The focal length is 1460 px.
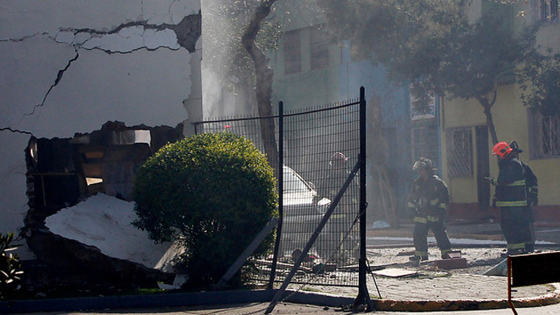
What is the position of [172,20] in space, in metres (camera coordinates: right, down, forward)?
(-1.58, -2.02, 21.41)

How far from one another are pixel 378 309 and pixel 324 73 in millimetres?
43404

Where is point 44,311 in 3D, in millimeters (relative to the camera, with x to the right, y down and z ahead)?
(-2540, 1659, 15703)

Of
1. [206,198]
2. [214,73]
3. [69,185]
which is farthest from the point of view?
[214,73]

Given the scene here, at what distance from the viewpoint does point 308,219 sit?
756 inches

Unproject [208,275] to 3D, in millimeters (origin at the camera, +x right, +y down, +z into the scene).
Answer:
(-883, 1463, 18000)

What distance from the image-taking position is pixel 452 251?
24.9 meters

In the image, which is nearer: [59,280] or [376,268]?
[59,280]

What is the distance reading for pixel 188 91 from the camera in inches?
847

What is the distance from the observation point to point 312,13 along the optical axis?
57719mm

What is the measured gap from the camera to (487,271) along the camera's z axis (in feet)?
69.8

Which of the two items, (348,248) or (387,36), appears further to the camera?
(387,36)

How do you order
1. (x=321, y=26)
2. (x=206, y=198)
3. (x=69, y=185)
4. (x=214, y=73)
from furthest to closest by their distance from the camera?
(x=321, y=26) → (x=214, y=73) → (x=69, y=185) → (x=206, y=198)

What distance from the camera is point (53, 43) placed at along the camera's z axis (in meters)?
20.0

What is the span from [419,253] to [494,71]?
1755 cm

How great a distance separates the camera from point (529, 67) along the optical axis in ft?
134

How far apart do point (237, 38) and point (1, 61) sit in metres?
19.1

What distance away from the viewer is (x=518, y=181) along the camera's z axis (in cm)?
2467

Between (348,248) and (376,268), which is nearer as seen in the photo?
(348,248)

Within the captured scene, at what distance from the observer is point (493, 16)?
41406 millimetres

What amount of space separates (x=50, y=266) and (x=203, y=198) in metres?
2.97

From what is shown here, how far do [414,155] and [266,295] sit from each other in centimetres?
3337

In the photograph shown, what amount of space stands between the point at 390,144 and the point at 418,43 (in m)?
9.59
